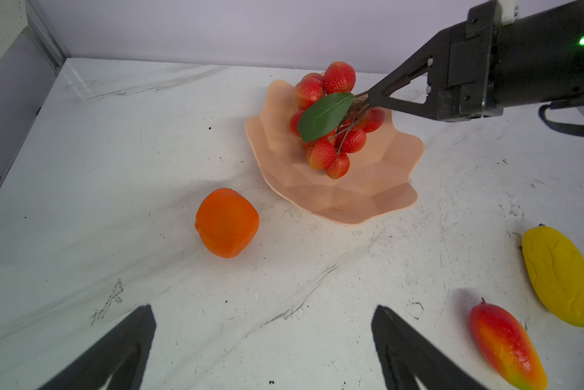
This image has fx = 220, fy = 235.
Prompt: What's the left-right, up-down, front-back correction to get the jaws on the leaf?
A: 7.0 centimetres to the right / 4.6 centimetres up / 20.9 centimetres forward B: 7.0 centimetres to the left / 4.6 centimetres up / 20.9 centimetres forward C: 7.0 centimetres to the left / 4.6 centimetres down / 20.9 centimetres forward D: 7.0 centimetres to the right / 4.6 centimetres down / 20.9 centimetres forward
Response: A: 7.0 centimetres to the right / 4.6 centimetres up / 20.9 centimetres forward

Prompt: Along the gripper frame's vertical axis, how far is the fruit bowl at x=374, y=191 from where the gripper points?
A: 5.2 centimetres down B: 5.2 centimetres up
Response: A: 5.2 centimetres down

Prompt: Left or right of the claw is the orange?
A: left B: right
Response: A: left

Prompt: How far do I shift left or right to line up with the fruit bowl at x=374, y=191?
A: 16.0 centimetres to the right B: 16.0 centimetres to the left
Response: A: 16.0 centimetres to the right

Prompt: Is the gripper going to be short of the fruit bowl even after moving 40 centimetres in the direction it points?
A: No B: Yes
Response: A: No

